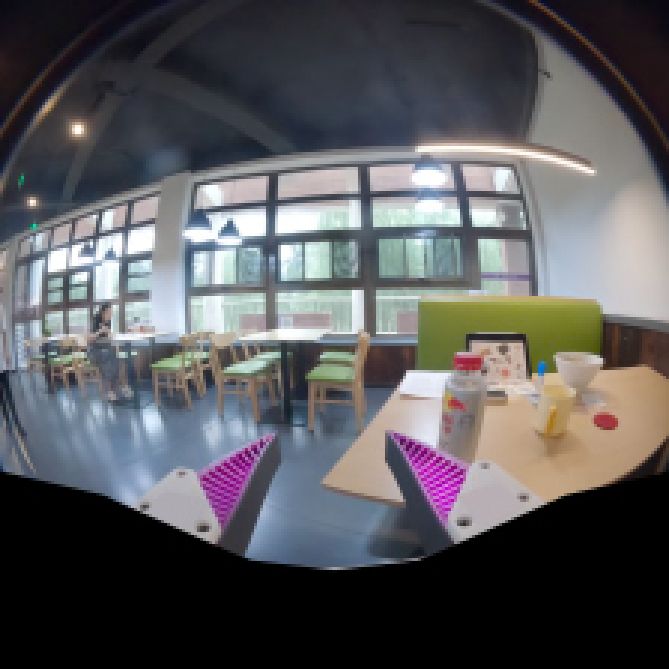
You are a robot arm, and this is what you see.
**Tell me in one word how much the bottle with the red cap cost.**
Unknown

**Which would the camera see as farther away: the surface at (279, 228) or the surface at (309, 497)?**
surface at (279, 228)

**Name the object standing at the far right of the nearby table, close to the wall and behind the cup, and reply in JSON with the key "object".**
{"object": "white bowl"}

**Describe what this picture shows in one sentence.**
A fisheye view from a gripper with two purple-ribbed fingers shows a cafe-like room with large windows, wooden chairs with green seats, a person sitting at a table in the background, and a nearby wooden table holding a bottle, a cup and a bowl.

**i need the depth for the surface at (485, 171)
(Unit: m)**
2.57

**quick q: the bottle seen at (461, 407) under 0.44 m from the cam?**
Yes

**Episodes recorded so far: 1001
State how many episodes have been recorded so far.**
1001 episodes

